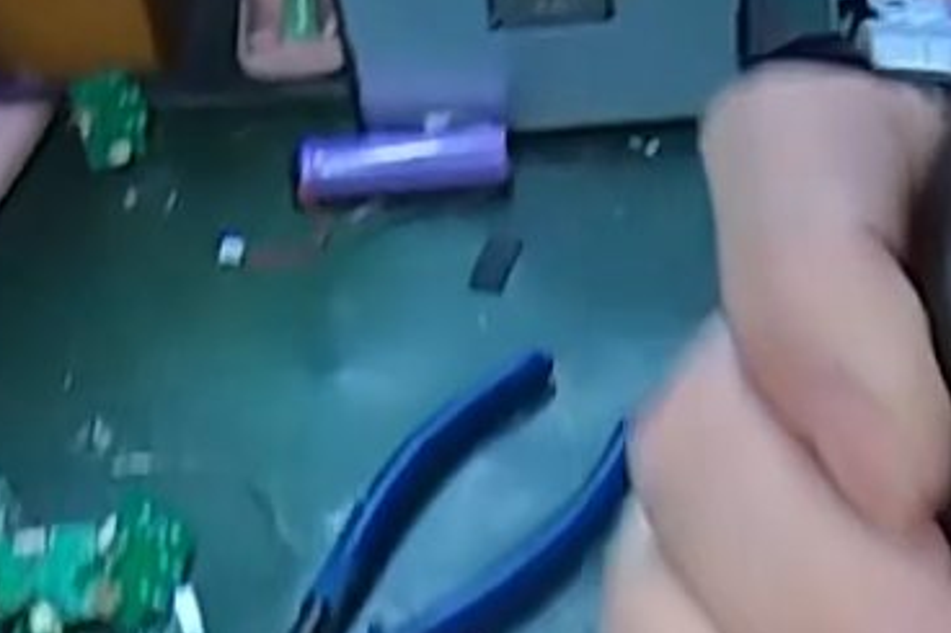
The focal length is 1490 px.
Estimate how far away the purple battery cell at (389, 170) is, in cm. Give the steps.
Edges: (294, 175), (509, 154)
True span: about 6.9 cm
Span in pixels = sqrt((509 - 294)^2 + (175 - 154)^2) = 216 px
Depth = focal length * true span / span in pixels = 1490 * 6.9 / 216 = 47.6 cm
